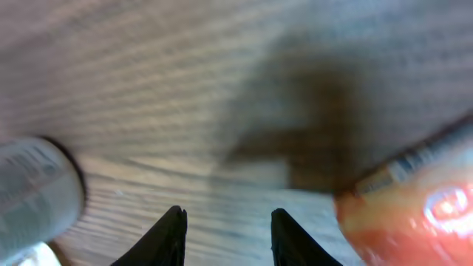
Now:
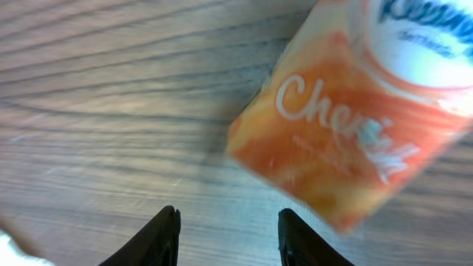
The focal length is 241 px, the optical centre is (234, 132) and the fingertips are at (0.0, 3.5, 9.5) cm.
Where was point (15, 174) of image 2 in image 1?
[111, 225]
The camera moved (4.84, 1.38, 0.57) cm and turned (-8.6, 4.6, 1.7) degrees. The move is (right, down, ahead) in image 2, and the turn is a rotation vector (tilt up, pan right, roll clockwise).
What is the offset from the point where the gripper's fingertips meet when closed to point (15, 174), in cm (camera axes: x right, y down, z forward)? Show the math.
In image 1: (111, 225)
Lens distortion: small
With the camera's turn undone = (111, 225) rotated by (8.6, -4.6, -1.7) degrees = (94, 192)
Parallax in x = 94 - 15 = 79 px
Pixels from centre = 94 - 234 = -140 px
Depth = (focal length · move right - pixels from centre · move ahead) / parallax = (241 · 4.84 - (-140) · 0.57) / 79 = (1166.44 - (-79.8)) / 79 = 1246.24 / 79 = 15.8 cm
Right of the camera ≈ -14.6 cm
Down from the camera ≈ 2.8 cm
From the fingertips = (right, down, depth) - fingertips = (-14.6, 2.8, 15.8) - (0.0, 3.5, 9.5) = (-14.6, -0.7, 6.3) cm
Between the fingers? no
